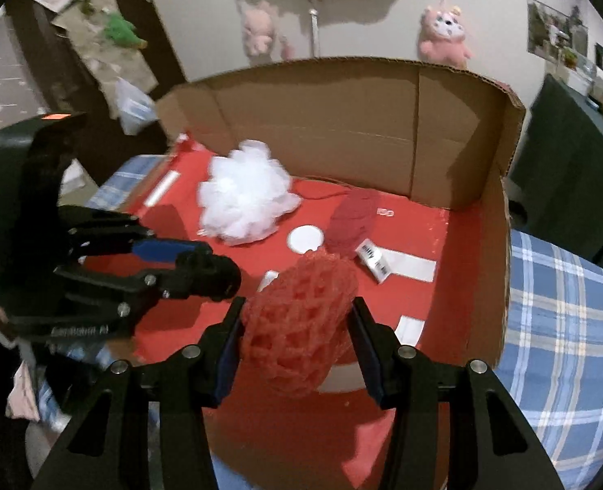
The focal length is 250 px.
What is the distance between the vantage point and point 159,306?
0.734 ft

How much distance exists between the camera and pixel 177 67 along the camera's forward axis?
43.85 inches

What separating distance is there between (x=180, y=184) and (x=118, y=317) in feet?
0.786

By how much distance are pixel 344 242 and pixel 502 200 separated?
12.7 centimetres

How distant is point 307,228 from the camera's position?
244mm

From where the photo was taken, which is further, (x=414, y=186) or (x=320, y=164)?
(x=320, y=164)

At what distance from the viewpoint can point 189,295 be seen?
5.50 inches

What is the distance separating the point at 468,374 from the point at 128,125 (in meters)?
1.440

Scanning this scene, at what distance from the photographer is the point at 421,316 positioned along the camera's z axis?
0.174 m

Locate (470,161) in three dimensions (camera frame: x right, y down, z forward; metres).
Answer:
(0.140, -0.068, 0.166)

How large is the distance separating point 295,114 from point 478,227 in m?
0.194

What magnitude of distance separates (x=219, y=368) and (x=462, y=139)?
8.40 inches

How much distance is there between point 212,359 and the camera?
0.074 meters

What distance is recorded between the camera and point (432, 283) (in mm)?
186

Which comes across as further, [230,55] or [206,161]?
[230,55]

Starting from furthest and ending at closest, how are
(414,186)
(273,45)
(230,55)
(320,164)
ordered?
(230,55), (273,45), (320,164), (414,186)

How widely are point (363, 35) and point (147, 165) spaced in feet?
2.923

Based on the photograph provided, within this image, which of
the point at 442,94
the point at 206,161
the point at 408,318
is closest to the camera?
the point at 442,94

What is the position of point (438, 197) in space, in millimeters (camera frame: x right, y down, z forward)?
(131, -45, 213)

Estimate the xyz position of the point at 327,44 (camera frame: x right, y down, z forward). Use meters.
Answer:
(0.111, -0.816, 0.784)

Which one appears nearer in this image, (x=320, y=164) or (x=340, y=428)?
(x=340, y=428)

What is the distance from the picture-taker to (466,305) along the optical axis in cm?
14.5

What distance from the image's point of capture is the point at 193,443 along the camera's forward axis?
4.0 centimetres
